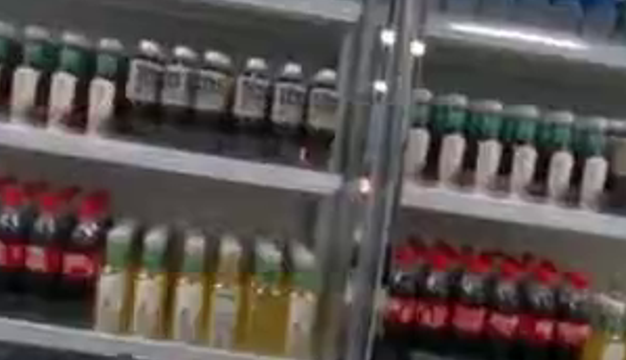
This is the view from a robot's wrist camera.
The spot at pixel (292, 356) is how far from the camera (meters)? Just the number.
Answer: 1.31
What depth does the camera see the spot at pixel (51, 352) at (meters)? Just the number.
Answer: 1.43
From the camera, how far is the spot at pixel (346, 61) (meters)? Just the number.
Answer: 1.44
At what distance from the camera does the spot at pixel (78, 172) appear (meters)? Just the number.
Answer: 1.52
For the spot at pixel (612, 260) and the spot at pixel (53, 145), which is farther from the camera?
Answer: spot at pixel (612, 260)
the depth at the spot at pixel (526, 40) (meters)? Just the number.
Answer: 1.45
I'm wondering how far the spot at pixel (53, 145) is from the spot at pixel (51, 352). In meters, please. Just the number.
Answer: 0.48
Estimate how far the spot at pixel (292, 356) lies from the spot at pixel (78, 172) in the physical scene. In meters, please. Just the number.
Answer: 0.64
